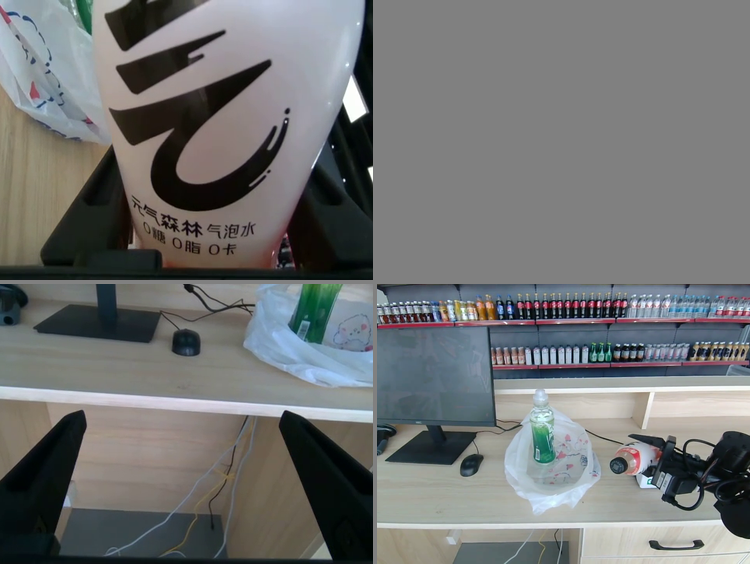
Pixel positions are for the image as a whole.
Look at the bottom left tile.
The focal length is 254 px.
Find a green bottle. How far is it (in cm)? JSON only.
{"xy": [314, 312], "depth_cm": 41.4}
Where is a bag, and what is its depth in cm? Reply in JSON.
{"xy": [321, 350], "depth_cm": 34.5}
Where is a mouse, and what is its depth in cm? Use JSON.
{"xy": [186, 342], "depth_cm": 41.7}
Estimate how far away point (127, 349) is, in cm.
42.4
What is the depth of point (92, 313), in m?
0.54
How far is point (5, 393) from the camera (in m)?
0.31
